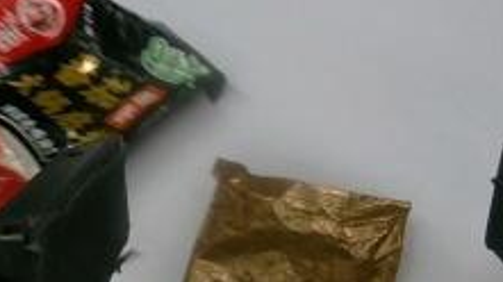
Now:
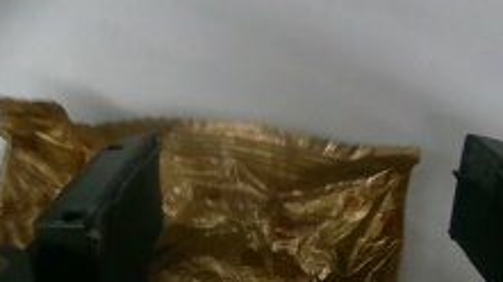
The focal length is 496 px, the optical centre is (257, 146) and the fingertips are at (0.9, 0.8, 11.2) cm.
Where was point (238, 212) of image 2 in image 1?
[321, 228]
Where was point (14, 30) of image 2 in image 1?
[207, 136]
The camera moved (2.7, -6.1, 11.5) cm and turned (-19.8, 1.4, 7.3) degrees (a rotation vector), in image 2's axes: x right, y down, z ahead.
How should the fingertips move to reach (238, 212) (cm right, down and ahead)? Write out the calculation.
In image 1: (321, 228)
Lens distortion: small
With the camera's turn undone = (321, 228) rotated by (19.8, -1.4, -7.3) degrees = (308, 47)
Shift in y = 47 - 212 = -165 px
Pixels from centre = 47 - 146 = -99 px
Depth = (focal length * move down - pixels from centre * move ahead) / shift = (496 * (-6.1) - (-99) * 11.5) / (-165) = (-3025.6 - (-1138.5)) / (-165) = -1887.1 / (-165) = 11.4 cm
Right of the camera = (x - centre x) * depth / focal length = (238 - 257) * 11.4 / 496 = -0.4 cm
Down from the camera = (y - centre y) * depth / focal length = (212 - 146) * 11.4 / 496 = 1.5 cm
From the fingertips = (right, down, depth) - fingertips = (-0.4, 1.5, 11.4) - (0.9, 0.8, 11.2) = (-1.3, 0.7, 0.2) cm
If I closed now, would that point be between the fingertips? yes
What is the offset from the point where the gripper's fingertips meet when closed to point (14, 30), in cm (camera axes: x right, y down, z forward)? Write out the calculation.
In image 1: (207, 136)
Lens distortion: small
With the camera's turn undone = (207, 136) rotated by (19.8, -1.4, -7.3) degrees = (178, -36)
Shift in x = 178 - 14 = 164 px
Pixels from centre = 178 - 257 = -79 px
Depth = (focal length * move right - pixels from centre * move ahead) / shift = (496 * 2.7 - (-79) * 11.5) / 164 = (1339.2 - (-908.5)) / 164 = 2247.7 / 164 = 13.7 cm
Right of the camera = (x - centre x) * depth / focal length = (14 - 257) * 13.7 / 496 = -6.7 cm
Down from the camera = (y - centre y) * depth / focal length = (30 - 146) * 13.7 / 496 = -3.2 cm
From the fingertips = (right, down, depth) - fingertips = (-6.7, -3.2, 13.7) - (0.9, 0.8, 11.2) = (-7.6, -4.0, 2.5) cm
If I closed now, would that point be between the fingertips? no
